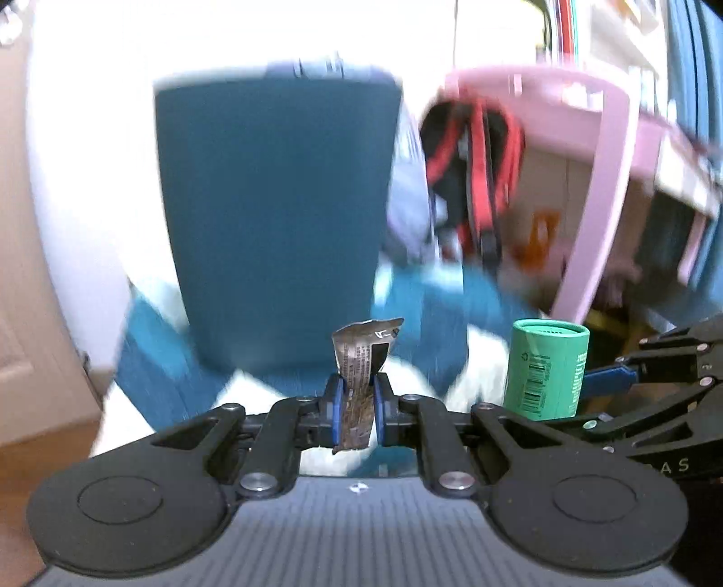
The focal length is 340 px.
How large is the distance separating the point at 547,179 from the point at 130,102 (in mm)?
1080

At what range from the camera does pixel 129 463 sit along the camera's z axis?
55mm

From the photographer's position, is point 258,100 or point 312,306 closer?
point 258,100

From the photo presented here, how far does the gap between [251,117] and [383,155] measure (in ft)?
0.356

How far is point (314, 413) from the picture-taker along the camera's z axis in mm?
106

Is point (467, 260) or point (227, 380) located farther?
point (467, 260)

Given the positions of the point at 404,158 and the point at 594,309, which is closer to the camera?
the point at 404,158

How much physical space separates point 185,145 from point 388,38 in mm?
650

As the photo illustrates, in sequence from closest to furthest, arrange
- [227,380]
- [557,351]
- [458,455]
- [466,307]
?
1. [458,455]
2. [557,351]
3. [227,380]
4. [466,307]

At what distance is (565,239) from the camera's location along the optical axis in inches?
39.26

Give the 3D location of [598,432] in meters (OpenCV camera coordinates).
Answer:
(0.091, 0.049, 0.097)

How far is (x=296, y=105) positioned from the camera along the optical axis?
0.208 m

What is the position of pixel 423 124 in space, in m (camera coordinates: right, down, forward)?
(0.148, -0.404, 0.687)

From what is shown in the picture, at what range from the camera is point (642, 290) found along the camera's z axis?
1.560 feet

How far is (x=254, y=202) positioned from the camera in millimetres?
244

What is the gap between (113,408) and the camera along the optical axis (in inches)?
10.42

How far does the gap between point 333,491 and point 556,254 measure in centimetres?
117.3

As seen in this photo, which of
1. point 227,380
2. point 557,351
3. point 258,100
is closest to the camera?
point 557,351

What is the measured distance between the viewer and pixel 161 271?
1.685 feet

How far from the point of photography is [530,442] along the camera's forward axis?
0.245ft

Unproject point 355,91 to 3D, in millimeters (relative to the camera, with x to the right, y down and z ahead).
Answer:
(-2, -153, 212)

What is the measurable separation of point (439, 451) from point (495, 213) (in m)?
0.581

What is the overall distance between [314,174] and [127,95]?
0.558 meters
